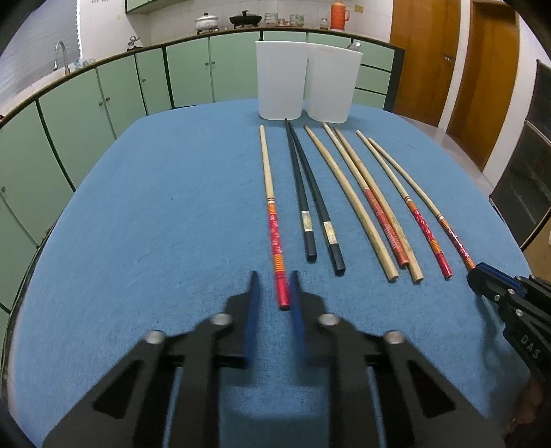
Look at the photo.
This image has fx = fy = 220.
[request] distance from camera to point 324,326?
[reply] About 7.5 cm.
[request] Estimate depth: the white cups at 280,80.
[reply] About 24.9 cm.
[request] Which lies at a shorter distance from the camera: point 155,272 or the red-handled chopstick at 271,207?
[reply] Point 155,272.
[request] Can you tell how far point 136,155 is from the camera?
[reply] About 24.0 cm.
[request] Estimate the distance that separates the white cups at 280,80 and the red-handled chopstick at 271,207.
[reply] About 20.0 cm.
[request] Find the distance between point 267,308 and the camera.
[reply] About 11.7 cm.
